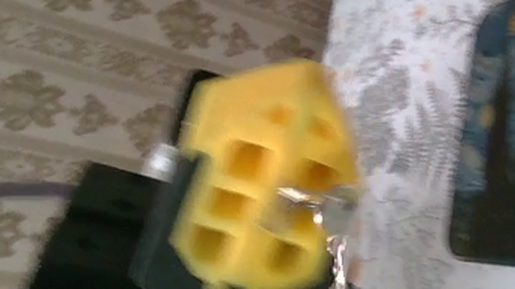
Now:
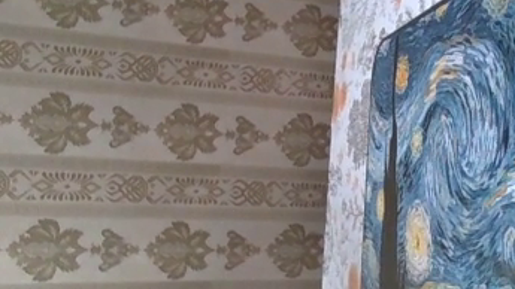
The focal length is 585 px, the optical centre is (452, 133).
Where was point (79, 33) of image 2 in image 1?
[67, 18]
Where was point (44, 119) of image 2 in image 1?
[10, 94]
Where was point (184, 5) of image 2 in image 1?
[175, 12]
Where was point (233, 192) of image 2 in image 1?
hidden
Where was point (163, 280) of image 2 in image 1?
hidden
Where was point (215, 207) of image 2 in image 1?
hidden
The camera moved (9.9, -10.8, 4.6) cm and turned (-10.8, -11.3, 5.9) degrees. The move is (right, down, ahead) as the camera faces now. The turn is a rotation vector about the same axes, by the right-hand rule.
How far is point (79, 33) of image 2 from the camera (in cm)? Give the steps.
In image 1: (67, 18)
Lens distortion: too large to triangulate
Depth ≈ 65.5 cm
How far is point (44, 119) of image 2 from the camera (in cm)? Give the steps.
In image 1: (10, 94)
Lens distortion: too large to triangulate
Depth ≈ 64.1 cm
